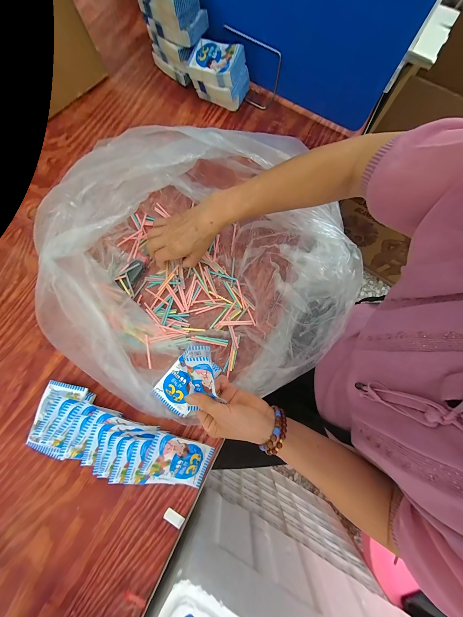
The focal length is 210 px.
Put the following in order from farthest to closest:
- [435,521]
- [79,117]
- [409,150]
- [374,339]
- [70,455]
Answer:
[79,117], [70,455], [374,339], [409,150], [435,521]

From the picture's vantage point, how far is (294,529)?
61.4 centimetres

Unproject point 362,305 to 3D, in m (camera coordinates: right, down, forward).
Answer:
(0.274, -0.006, 0.433)

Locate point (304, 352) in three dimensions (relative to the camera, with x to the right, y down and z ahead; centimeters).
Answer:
(12.6, 7.6, 35.8)

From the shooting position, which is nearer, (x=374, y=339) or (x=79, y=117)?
(x=374, y=339)

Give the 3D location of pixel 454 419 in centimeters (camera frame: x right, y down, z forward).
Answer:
(18.7, 9.3, 17.4)

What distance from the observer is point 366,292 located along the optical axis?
41.05 inches

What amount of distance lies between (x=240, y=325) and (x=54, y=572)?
0.49 m

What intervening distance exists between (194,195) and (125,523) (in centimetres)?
59.5

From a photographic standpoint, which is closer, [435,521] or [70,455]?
[435,521]

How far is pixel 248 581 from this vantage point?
1.157 ft

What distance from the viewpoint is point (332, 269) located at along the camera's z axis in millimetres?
371

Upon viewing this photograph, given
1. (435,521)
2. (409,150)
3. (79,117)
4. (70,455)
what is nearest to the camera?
(435,521)

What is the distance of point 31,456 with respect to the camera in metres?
0.36

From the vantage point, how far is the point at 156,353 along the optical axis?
0.38m

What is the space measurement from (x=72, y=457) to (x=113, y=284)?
28.4 centimetres

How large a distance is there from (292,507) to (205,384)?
0.76m

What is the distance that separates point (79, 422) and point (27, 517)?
188 mm

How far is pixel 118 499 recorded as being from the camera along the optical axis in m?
0.35

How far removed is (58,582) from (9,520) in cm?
12.6

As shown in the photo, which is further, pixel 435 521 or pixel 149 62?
pixel 149 62

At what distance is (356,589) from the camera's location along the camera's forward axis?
0.46 m

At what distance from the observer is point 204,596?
0.989 ft
